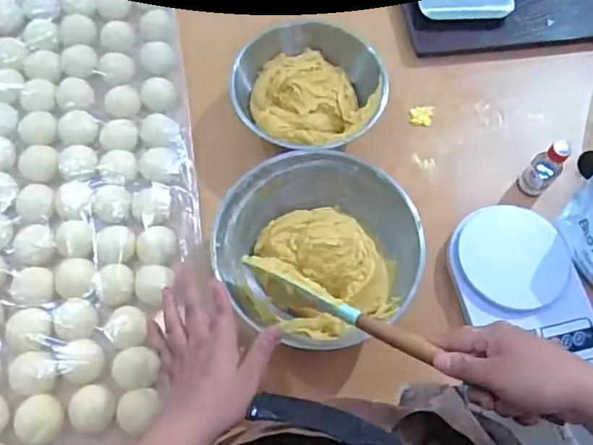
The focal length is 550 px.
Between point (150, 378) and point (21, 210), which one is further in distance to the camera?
point (21, 210)

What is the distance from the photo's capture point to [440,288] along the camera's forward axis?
0.645 m

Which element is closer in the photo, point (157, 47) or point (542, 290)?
point (542, 290)

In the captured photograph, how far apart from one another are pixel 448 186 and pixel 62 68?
540 mm

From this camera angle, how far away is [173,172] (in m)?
0.677

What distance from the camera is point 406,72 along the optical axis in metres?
0.777

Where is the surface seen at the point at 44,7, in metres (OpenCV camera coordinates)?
(-0.364, -0.310, 0.794)

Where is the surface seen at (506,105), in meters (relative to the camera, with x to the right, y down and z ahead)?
(0.289, -0.161, 0.757)

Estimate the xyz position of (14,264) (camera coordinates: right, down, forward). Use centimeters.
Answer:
(-32.2, 4.8, 62.9)

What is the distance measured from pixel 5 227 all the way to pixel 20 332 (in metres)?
0.132

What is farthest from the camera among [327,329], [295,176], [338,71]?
[338,71]

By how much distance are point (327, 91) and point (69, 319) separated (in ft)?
1.327

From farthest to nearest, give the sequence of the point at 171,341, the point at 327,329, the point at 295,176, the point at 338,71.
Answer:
the point at 338,71, the point at 295,176, the point at 327,329, the point at 171,341

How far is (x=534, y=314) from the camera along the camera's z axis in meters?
0.605

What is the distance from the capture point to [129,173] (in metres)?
0.680

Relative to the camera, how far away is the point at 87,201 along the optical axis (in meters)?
0.655

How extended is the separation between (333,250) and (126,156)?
0.953 ft

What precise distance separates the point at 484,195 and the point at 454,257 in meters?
0.113

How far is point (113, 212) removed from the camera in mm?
652

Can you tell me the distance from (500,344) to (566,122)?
0.431 meters

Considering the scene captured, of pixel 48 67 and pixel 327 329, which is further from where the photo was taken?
pixel 48 67

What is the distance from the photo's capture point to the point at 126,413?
572 mm

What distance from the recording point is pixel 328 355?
0.589 m
